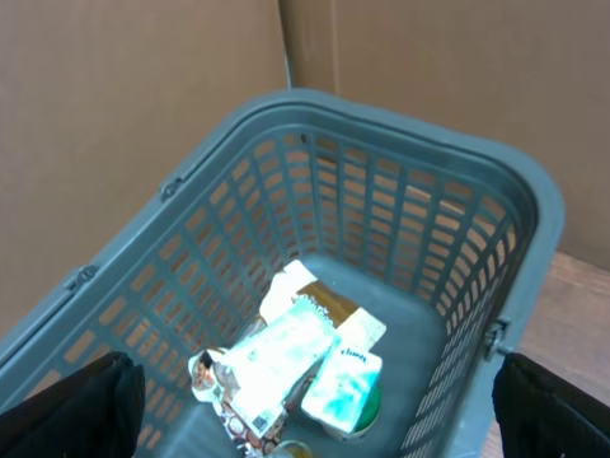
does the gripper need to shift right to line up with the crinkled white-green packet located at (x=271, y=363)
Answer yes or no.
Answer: no
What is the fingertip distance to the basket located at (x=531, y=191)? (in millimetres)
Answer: about 284 millimetres
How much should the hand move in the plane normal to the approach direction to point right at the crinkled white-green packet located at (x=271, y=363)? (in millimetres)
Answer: 36 millimetres to the left and 260 millimetres down
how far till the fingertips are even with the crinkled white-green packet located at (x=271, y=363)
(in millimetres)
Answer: about 274 millimetres
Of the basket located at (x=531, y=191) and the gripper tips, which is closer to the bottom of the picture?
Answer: the gripper tips
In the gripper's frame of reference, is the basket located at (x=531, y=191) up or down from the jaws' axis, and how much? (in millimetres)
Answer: 38 millimetres down
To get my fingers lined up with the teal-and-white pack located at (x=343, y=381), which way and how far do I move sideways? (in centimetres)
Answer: 3.7 centimetres to the right
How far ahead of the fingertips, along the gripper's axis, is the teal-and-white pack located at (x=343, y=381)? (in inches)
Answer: about 8.3 inches
